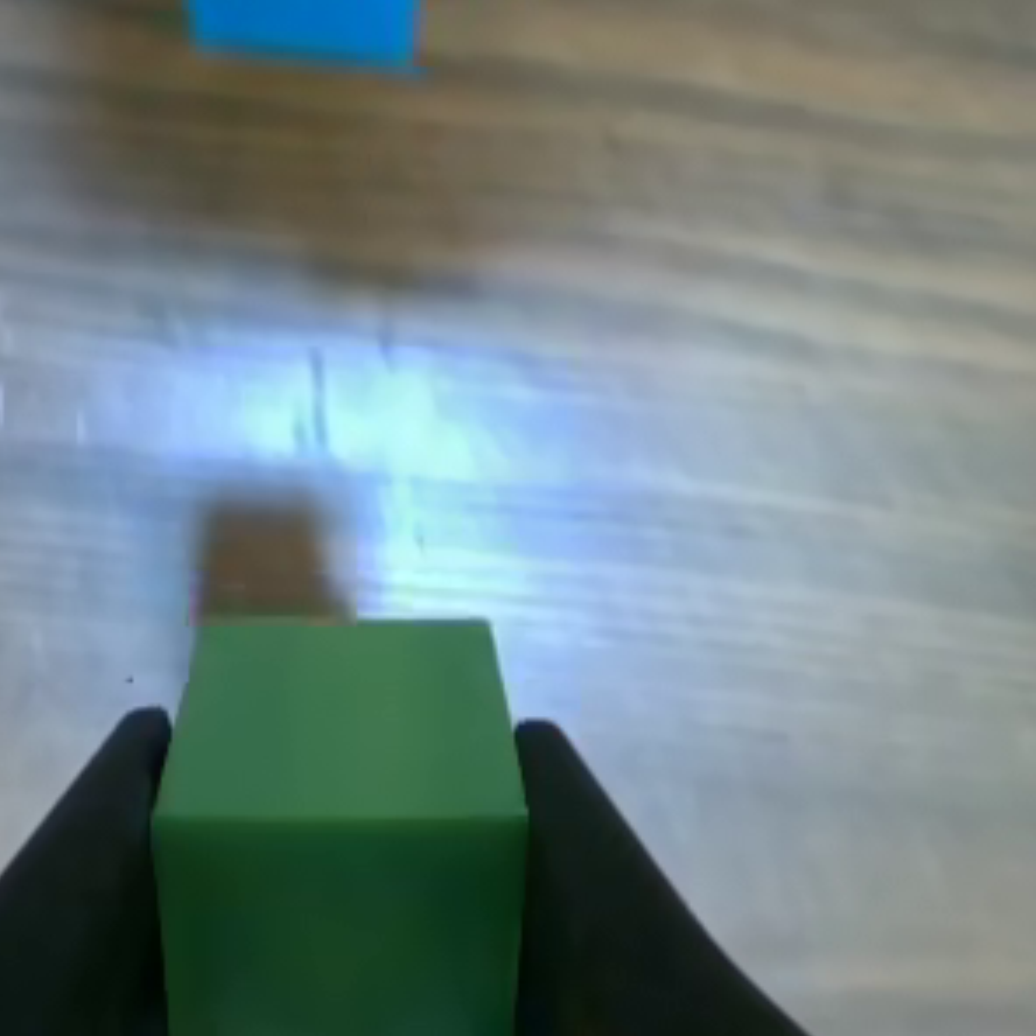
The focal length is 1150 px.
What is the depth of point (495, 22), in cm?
16.2
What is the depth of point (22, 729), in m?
0.20
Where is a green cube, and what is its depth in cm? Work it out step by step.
Position in the image: (337, 806)
Edge pixels: (155, 834), (526, 834)
Apparent size = 526 - 155 = 371 px
Actual size: about 2.5 cm
Depth = focal length * actual size / apparent size = 1150 * 2.5 / 371 = 7.7 cm
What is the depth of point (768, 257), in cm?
16.8
